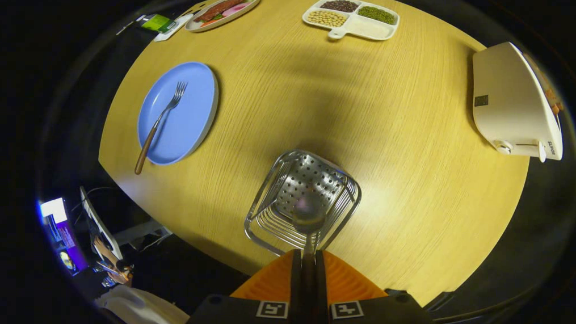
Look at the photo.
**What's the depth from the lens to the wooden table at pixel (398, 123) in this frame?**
20.8 cm

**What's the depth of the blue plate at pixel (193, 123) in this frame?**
27.2 cm

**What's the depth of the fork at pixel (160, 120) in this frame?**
29.2 cm

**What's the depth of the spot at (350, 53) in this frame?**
22.4 cm

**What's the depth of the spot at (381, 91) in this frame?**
21.4 cm

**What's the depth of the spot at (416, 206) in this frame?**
20.1 cm

